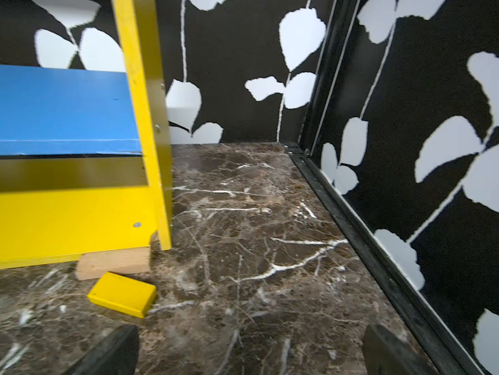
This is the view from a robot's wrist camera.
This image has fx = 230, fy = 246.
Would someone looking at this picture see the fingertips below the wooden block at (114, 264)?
Yes.
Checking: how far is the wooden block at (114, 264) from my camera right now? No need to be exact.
The wooden block at (114, 264) sits about 26 cm away.
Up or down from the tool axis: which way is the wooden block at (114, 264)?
In the gripper's own frame, pointing straight at the wooden block at (114, 264) requires the gripper to move down.
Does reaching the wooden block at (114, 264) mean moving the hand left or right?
I'd say left.
